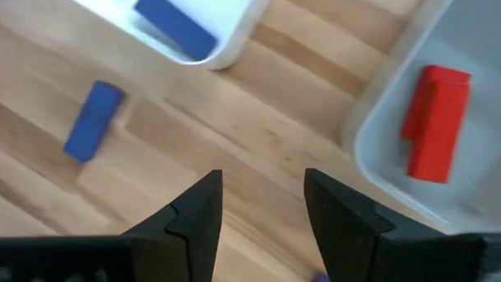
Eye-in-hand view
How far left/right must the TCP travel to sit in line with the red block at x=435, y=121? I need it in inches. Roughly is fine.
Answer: 5 in right
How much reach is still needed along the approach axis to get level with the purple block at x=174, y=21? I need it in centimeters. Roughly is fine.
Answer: 15 cm
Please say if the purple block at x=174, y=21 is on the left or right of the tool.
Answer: Left
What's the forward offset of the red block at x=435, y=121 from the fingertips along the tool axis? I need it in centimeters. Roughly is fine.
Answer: 9 cm
